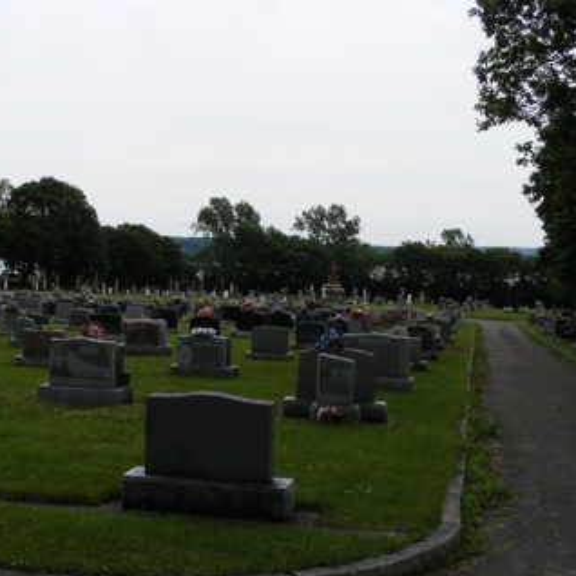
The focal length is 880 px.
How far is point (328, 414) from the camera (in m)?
12.828
